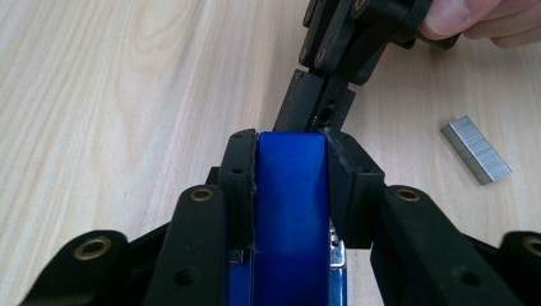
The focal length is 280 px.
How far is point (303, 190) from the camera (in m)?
0.077
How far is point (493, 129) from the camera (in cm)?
15.6
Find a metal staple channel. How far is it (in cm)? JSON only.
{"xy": [488, 166], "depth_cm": 14.0}
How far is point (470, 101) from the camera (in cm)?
16.3
